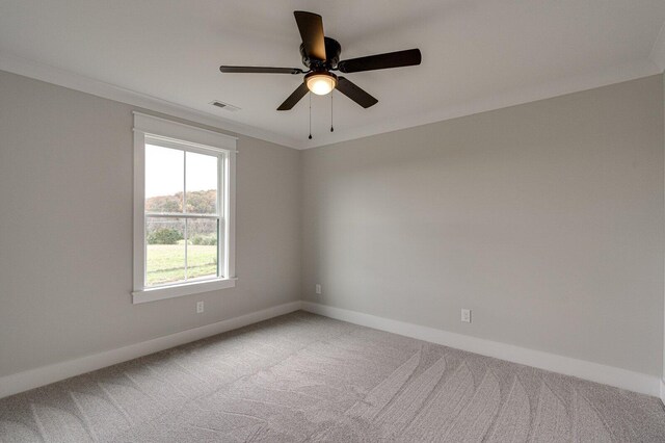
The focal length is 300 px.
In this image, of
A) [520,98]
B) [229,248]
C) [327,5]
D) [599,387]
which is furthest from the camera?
[229,248]

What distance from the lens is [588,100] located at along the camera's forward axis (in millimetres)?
2547

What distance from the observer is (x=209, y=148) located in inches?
139

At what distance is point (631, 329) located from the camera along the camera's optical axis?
7.84 ft

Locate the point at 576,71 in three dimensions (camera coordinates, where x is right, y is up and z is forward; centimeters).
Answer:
(198, 122, 246)

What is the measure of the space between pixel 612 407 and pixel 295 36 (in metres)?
3.38

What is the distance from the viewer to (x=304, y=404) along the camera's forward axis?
7.20 feet

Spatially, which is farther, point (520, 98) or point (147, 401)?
point (520, 98)

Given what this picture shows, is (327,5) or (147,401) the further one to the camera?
(147,401)

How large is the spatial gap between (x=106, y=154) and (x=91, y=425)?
2.14 metres

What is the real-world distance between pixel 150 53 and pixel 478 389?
3.56 meters

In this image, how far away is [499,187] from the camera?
2.98 meters

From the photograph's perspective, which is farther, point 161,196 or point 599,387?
point 161,196

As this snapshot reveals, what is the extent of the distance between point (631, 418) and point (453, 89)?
2796 millimetres

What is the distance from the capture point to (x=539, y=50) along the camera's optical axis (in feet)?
7.13

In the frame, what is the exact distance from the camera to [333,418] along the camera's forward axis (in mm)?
2033

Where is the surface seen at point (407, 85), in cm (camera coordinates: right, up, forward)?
(68, 122, 273)

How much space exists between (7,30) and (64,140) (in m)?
0.82

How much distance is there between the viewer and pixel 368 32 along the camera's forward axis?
1.98m

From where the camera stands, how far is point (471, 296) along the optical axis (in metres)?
3.12

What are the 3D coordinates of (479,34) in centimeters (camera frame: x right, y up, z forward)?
(97, 123, 200)

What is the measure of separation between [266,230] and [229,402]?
2.29 metres

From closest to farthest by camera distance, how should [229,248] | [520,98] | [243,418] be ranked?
[243,418] < [520,98] < [229,248]
